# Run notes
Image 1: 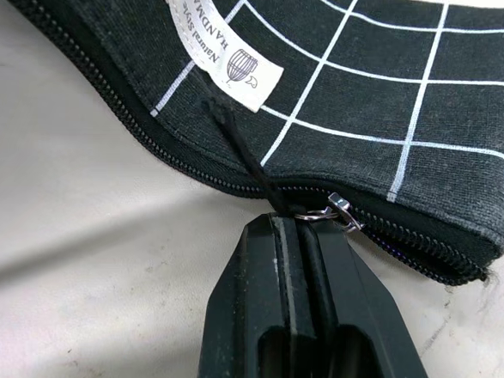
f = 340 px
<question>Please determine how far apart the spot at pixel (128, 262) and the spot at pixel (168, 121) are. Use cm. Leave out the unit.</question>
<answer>4.3</answer>
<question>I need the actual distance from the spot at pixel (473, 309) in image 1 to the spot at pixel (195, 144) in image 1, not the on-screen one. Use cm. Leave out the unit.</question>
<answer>9.9</answer>
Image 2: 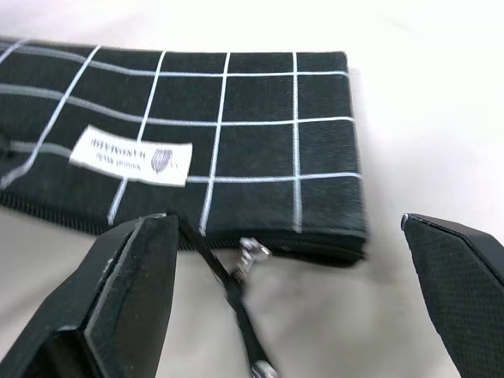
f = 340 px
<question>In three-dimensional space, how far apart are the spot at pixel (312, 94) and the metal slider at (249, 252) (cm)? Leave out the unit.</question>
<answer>8.9</answer>
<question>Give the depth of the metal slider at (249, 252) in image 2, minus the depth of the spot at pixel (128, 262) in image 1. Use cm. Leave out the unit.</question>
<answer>3.5</answer>
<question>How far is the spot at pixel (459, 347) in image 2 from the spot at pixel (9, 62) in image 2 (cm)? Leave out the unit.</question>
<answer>22.7</answer>
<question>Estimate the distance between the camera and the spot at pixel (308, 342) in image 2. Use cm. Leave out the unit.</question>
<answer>12.1</answer>
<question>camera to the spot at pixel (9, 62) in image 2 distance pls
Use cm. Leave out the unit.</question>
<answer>17.8</answer>
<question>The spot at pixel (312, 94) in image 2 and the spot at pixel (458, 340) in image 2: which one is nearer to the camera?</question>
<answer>spot at pixel (458, 340) in image 2</answer>
